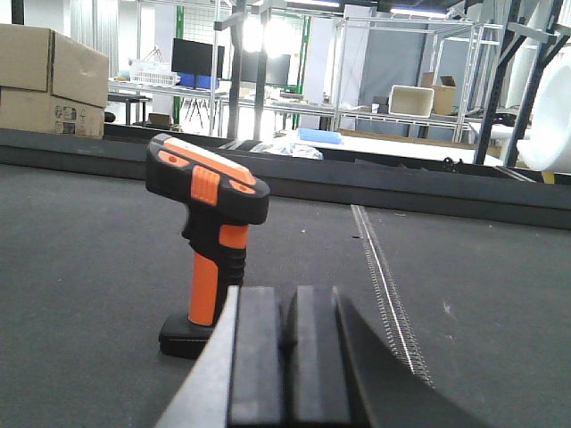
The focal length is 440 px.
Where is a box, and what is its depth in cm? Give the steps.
Position in the image: (54, 78)
Endpoints: (47, 131), (56, 33)
Span in pixels = √((56 - 47)² + (131 - 33)²) = 98 px
True span ≈ 20.7 cm
Depth = focal length × true span / span in pixels = 440 × 20.7 / 98 = 92.9 cm
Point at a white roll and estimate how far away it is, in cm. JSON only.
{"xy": [546, 152], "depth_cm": 133.8}
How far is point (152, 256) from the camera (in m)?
0.571
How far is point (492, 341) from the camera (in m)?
0.456
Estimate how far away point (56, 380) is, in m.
0.337
